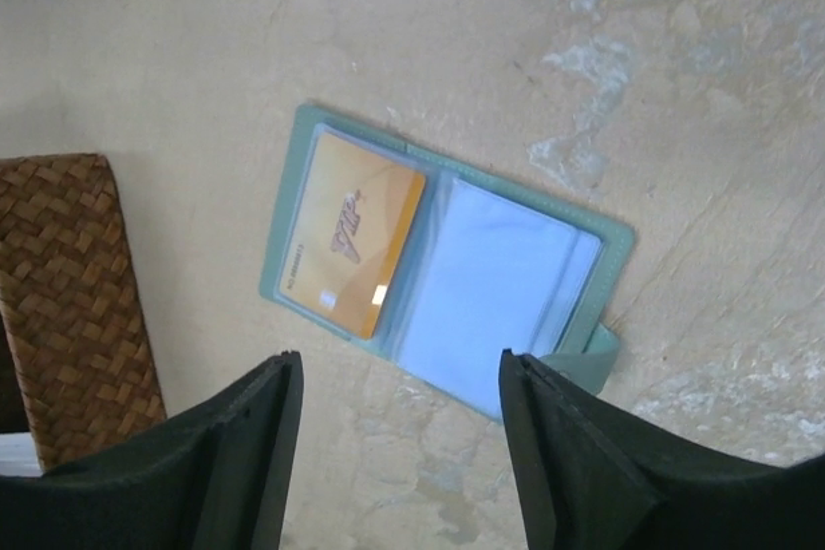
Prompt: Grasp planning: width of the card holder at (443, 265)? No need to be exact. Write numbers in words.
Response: ten centimetres

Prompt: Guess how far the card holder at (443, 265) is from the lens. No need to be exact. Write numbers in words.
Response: twenty-six centimetres

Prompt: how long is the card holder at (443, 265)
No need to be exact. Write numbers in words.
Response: seventeen centimetres

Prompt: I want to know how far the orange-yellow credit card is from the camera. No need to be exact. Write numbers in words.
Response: twenty-six centimetres

